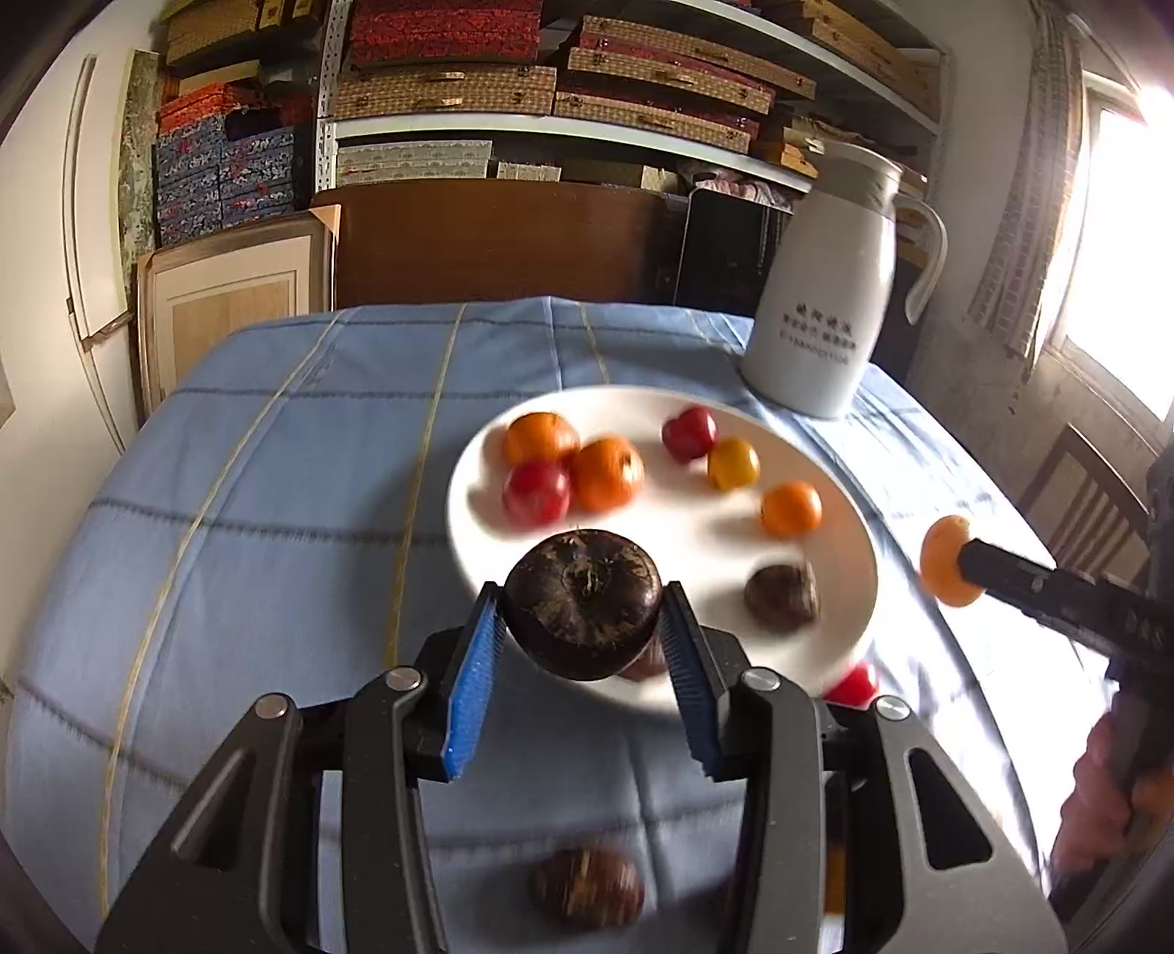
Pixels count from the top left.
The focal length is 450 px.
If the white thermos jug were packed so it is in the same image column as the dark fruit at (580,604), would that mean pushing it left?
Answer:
Yes
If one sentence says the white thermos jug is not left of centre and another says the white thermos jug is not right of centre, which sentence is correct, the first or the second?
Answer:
The first
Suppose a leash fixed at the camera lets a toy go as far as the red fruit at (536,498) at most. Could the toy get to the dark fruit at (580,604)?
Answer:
Yes
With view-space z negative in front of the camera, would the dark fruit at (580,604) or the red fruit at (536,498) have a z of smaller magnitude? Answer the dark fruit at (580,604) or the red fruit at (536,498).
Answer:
The dark fruit
